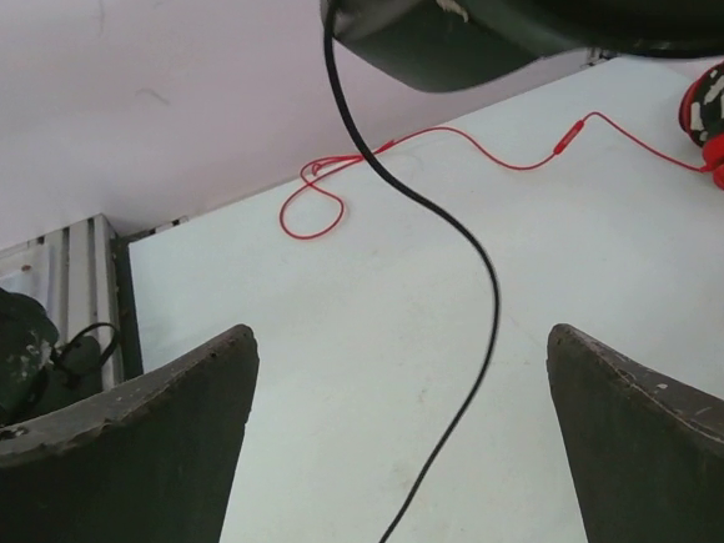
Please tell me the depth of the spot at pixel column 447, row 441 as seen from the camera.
38.3 cm.
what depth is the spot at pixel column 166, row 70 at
60.3 cm.
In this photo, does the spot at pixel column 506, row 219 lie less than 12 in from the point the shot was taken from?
Nope.
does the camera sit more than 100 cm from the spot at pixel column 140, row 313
Nope.
